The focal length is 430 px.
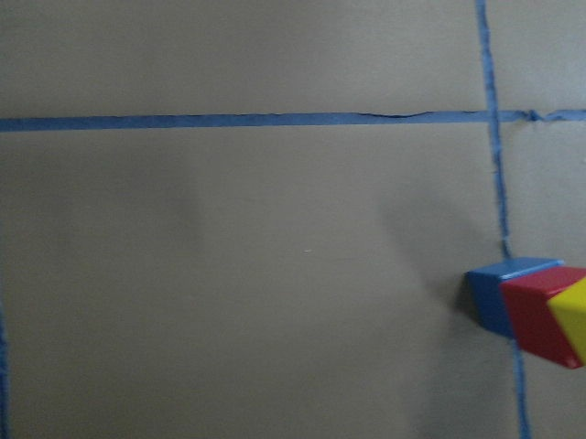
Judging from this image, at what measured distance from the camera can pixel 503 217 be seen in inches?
13.72

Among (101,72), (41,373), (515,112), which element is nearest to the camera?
(41,373)

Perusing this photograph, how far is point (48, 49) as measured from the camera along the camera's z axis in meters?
0.327

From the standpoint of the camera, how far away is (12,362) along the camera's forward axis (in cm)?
28.9

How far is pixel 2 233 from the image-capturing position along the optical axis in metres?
0.295

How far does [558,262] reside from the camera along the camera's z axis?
32.0cm

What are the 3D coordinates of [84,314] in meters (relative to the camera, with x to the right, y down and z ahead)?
(-0.145, 0.064, 0.295)

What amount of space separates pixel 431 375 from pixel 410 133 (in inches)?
7.71

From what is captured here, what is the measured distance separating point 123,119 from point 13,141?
0.246 feet

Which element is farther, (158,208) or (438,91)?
(438,91)

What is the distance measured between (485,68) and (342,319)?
9.33 inches

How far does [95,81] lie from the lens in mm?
327

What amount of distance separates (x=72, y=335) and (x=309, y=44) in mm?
279

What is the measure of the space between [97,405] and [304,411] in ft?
0.480

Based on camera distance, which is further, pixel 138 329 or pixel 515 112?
pixel 515 112

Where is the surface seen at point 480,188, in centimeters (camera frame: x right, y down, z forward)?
(15.3, -2.7, 34.8)

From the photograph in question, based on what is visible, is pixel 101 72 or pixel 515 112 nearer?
pixel 101 72

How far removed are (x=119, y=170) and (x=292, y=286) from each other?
0.503 ft

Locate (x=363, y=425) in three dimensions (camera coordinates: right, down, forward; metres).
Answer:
(0.053, 0.156, 0.325)

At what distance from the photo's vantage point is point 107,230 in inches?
12.01

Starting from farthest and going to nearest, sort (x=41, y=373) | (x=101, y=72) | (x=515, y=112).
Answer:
(x=515, y=112) → (x=101, y=72) → (x=41, y=373)

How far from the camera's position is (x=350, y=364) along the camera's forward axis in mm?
334

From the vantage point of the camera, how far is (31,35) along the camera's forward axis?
1.050ft
